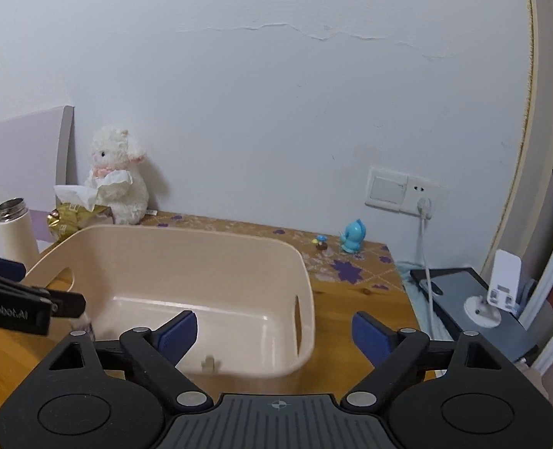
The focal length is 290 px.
Let me check the distance from pixel (x=84, y=260) to pixel (x=292, y=4). (in m) A rough figure will do.
0.60 meters.
For the log: distance between pixel (x=468, y=253) and pixel (x=448, y=217) in m? A rough figure will do.
0.13 meters.
Pick the farther one: pixel (x=292, y=4) or pixel (x=84, y=260).
Pixel (x=292, y=4).
Which sits further from the lens, pixel (x=448, y=217) or pixel (x=262, y=364)?
Pixel (x=448, y=217).
Let me know the depth of pixel (x=275, y=92). (in m) A rough figure will do.
0.55 meters.
I need to know which of pixel (x=468, y=253) and pixel (x=458, y=117) is farther from the camera.
Pixel (x=468, y=253).
